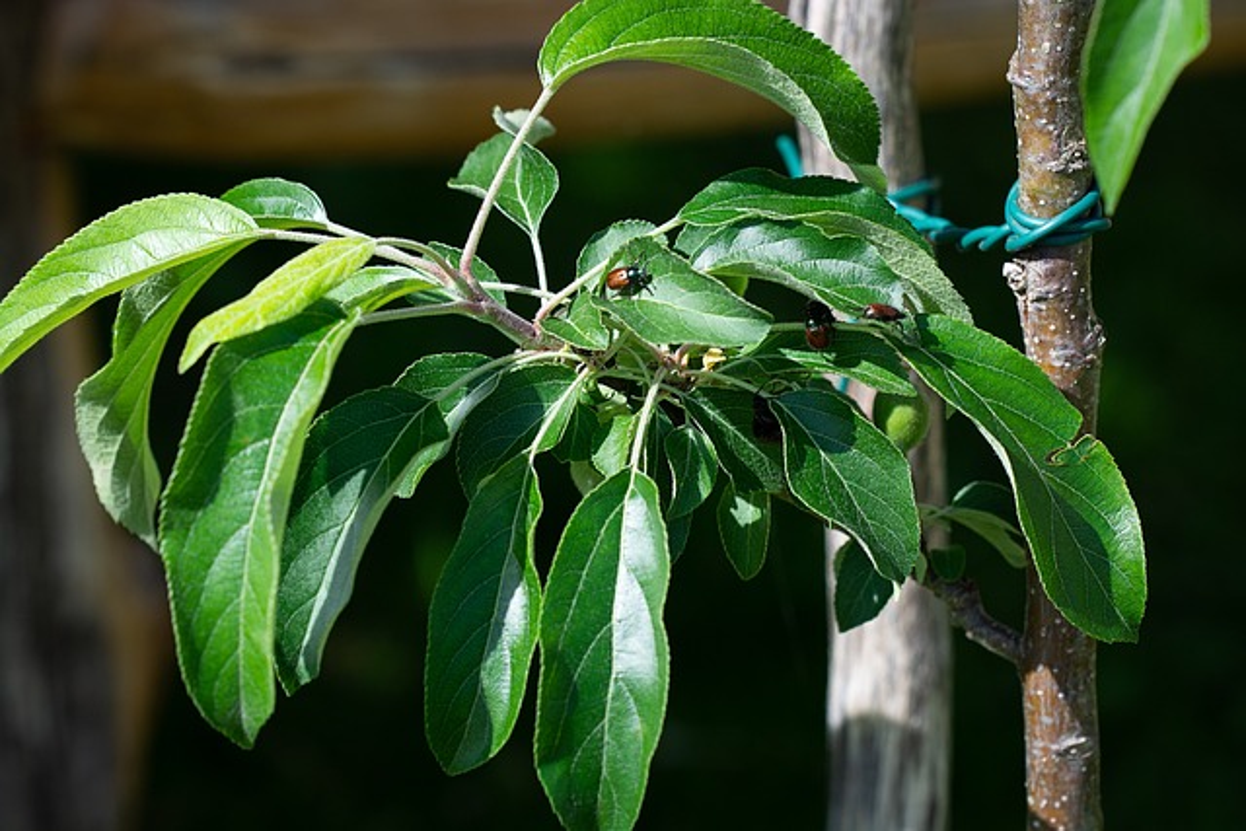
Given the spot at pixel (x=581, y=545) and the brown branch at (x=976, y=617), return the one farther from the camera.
the brown branch at (x=976, y=617)
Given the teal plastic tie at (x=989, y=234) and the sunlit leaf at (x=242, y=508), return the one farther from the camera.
the teal plastic tie
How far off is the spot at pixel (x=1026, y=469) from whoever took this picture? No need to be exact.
56 centimetres
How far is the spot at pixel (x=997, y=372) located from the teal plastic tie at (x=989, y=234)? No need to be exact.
6 centimetres
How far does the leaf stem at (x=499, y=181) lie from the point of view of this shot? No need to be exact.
57 centimetres
